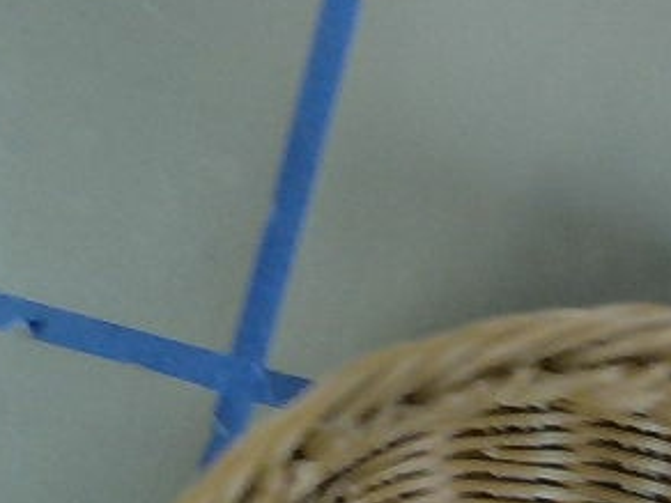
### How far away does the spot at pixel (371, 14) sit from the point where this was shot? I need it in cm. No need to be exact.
From where the picture was taken, the spot at pixel (371, 14) is about 28 cm away.

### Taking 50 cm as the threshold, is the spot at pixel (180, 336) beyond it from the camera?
nope

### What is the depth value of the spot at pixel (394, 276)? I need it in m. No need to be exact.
Relative to the camera, the spot at pixel (394, 276) sits at a depth of 0.29 m.

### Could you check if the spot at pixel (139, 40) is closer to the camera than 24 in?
yep

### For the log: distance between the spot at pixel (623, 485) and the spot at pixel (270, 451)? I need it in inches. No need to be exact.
The distance separating the spot at pixel (623, 485) and the spot at pixel (270, 451) is roughly 4 in.

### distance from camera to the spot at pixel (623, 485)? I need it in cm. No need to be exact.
Measured from the camera, the spot at pixel (623, 485) is 29 cm away.

